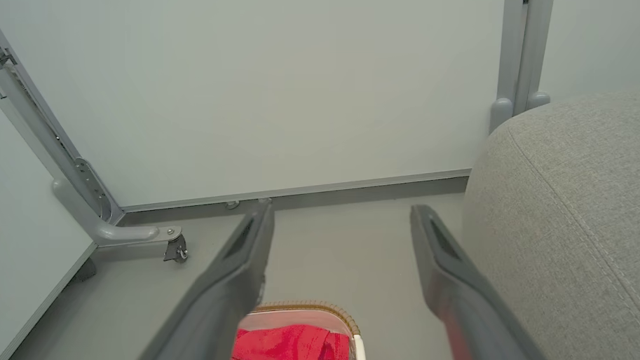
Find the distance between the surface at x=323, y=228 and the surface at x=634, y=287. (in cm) 66.0 cm.
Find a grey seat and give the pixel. x=638, y=214
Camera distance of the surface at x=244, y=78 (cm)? 72.4 cm.
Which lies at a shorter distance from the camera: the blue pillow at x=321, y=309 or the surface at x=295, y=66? This photo doesn't show any blue pillow.
